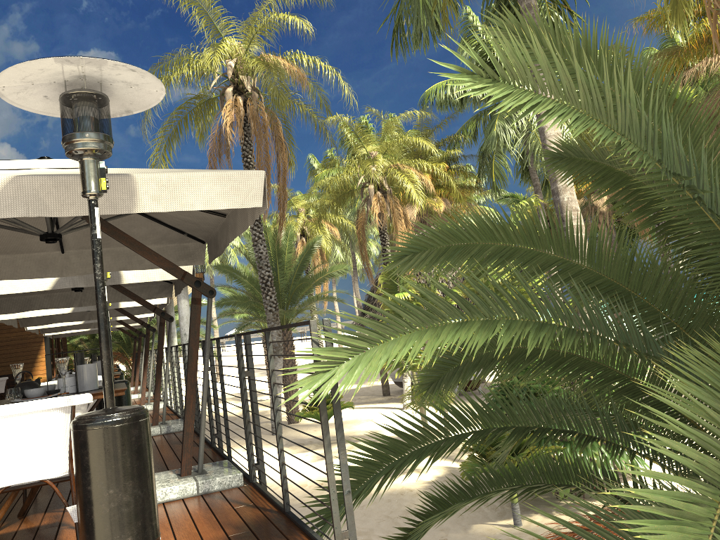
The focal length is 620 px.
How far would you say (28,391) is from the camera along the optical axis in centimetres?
370

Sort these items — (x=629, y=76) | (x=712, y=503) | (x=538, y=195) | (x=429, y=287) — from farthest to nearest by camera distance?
(x=538, y=195)
(x=429, y=287)
(x=629, y=76)
(x=712, y=503)

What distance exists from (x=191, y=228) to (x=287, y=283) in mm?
14300

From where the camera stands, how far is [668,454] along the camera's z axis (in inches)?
51.2

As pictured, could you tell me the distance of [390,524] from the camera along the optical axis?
8743 mm

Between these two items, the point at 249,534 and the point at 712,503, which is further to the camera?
the point at 249,534

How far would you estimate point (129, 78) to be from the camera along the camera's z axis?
2768 millimetres

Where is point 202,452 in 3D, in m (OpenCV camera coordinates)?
(-1.08, 1.34, 4.28)

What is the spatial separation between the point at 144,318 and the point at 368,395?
1232 cm

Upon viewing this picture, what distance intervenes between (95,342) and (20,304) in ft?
78.5

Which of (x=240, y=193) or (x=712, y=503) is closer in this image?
(x=712, y=503)

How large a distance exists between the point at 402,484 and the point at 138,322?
5218mm

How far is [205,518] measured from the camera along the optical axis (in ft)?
11.3

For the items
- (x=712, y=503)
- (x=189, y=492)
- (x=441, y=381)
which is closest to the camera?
(x=712, y=503)

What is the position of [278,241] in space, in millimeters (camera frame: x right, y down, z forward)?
(-2332, -472, 17747)

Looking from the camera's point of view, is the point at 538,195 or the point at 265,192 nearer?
the point at 265,192

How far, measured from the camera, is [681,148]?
261cm

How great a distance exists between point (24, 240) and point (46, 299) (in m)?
3.62

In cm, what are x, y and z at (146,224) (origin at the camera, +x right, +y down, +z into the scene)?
(-177, -28, 517)

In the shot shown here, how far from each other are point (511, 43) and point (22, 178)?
264cm

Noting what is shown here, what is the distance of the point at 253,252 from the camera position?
777 inches

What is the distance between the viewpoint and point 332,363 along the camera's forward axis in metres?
2.57

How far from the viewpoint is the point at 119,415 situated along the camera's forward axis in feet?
8.28
